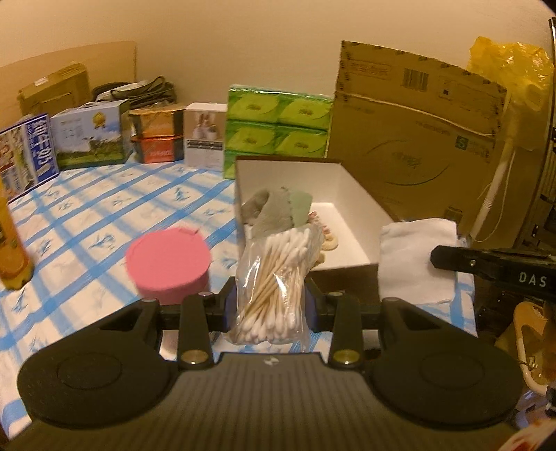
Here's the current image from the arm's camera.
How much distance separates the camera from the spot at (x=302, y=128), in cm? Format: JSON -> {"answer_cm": 62.0}
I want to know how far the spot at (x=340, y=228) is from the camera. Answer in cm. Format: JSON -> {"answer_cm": 55.0}
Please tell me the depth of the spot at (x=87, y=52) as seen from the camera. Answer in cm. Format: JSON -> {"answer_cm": 105.9}
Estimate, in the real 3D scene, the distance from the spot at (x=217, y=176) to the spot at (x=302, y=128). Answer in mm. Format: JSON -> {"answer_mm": 268}
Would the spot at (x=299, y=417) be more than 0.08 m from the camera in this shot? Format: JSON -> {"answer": false}
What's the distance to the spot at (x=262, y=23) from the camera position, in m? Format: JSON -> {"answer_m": 0.999}
